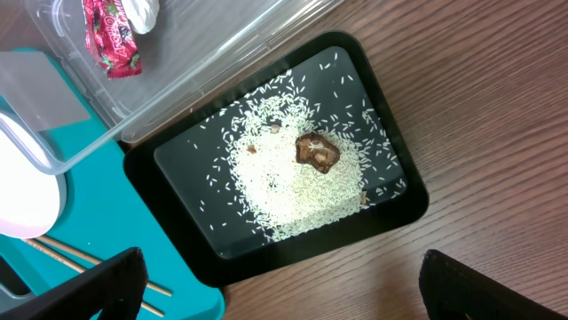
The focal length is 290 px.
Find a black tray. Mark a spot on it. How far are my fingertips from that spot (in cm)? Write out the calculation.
Where the fingertips would meet: pixel (280, 264), depth ≈ 9.5 cm
Black tray: pixel (169, 189), depth ≈ 34.8 cm
Forward = object depth - fingertip depth = 34.8 - 9.5 = 25.3 cm
Right of the fingertips ≈ -13.6 cm
Down from the fingertips ≈ 0.2 cm
Total distance = √(forward² + right² + down²) = √(25.3² + (-13.6)² + 0.2²) = 28.7 cm
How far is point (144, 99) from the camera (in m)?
0.321
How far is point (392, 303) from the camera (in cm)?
34.8
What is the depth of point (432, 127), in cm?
27.5
